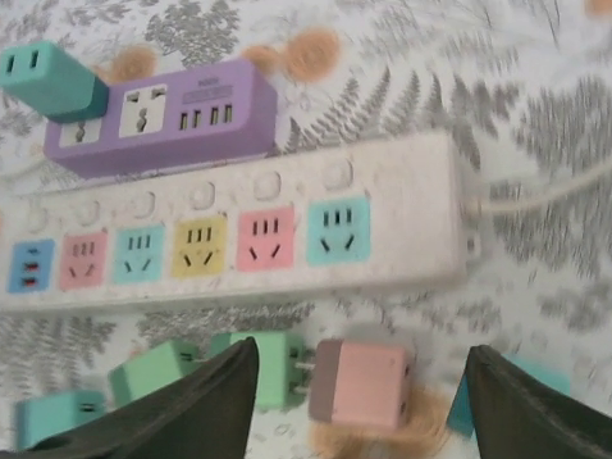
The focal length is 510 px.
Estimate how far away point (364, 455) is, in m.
0.261
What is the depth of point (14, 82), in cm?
29.2
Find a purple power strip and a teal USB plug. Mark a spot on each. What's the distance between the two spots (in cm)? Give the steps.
Purple power strip: at (206, 113), depth ≈ 30.2 cm
Teal USB plug: at (36, 73), depth ≈ 28.7 cm
Difference across the image ≈ 9.6 cm
Depth difference = 30.2 − 28.7 = 1.5 cm
Distance = √(difference across the image² + depth difference²) = √(9.6² + 1.5²) = 9.7 cm
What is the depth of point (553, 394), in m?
0.102
